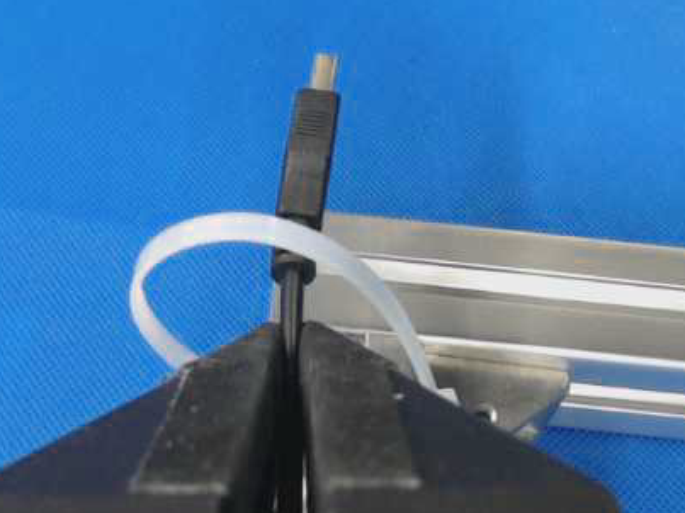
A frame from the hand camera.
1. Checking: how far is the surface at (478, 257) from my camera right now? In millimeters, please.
215
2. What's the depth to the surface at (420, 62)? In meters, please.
0.292
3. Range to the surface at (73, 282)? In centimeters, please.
23.8
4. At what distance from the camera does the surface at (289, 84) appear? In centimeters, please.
28.2
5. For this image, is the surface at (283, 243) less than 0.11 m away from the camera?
no
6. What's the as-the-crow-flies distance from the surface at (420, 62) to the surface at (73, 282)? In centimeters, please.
11.1
